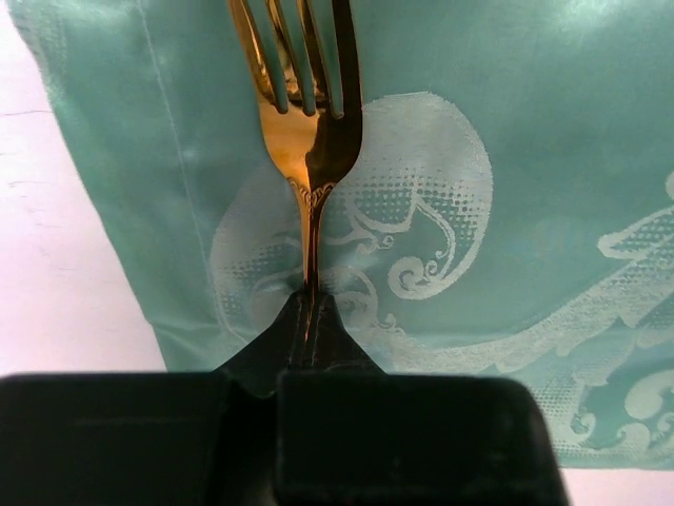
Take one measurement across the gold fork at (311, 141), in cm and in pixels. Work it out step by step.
Actual span ≈ 2.4 cm
Edge pixels: (270, 153), (361, 129)
Span in pixels = sqrt((361 - 270)^2 + (153 - 129)^2) = 94 px
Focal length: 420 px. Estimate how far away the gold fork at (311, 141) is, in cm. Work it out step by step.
Distance = focal length * actual span / span in pixels = 420 * 2.4 / 94 = 10.7 cm
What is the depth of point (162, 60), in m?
0.094
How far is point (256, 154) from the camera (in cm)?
10.9
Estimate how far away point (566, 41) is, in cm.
9.1
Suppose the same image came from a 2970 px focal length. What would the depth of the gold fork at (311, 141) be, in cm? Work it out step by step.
Distance = focal length * actual span / span in pixels = 2970 * 2.4 / 94 = 75.8 cm
